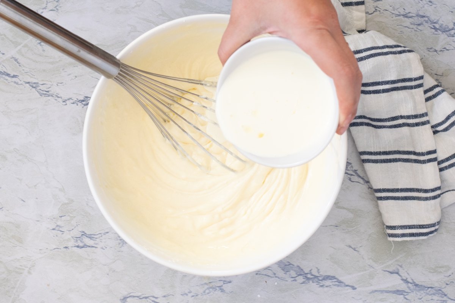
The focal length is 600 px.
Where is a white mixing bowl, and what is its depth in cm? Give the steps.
Location: (117, 207)
Edges: (102, 78), (295, 249)
Span in the image = sqrt((295 - 102)**2 + (249 - 78)**2) = 258 px
Physical span ~ 24.8 cm
Distance from the camera = focal length * physical span / span in the image = 600 * 24.8 / 258 = 57.7 cm
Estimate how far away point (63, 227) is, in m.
0.650
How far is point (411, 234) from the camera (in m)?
0.636
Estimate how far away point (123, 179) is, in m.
0.606
